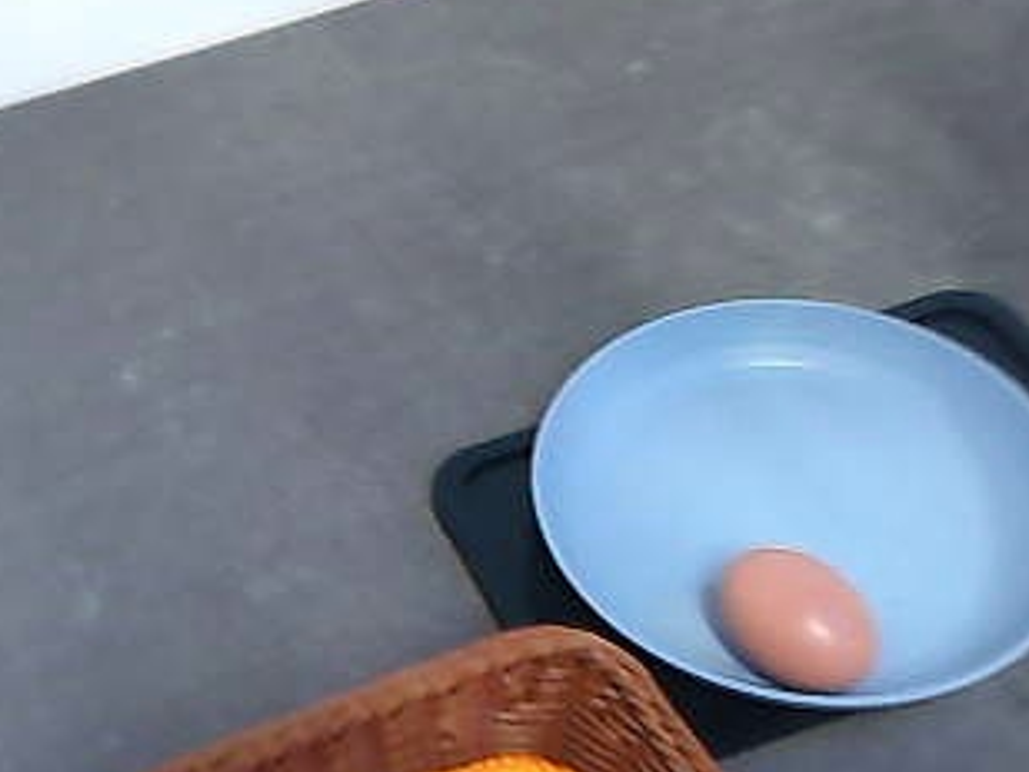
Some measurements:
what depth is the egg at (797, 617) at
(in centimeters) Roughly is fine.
around 53 cm
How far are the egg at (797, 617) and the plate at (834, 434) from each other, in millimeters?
around 133 mm
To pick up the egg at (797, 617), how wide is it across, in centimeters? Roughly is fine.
around 6 cm
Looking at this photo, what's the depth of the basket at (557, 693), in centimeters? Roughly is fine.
around 51 cm
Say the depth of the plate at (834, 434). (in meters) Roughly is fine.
around 0.63 m
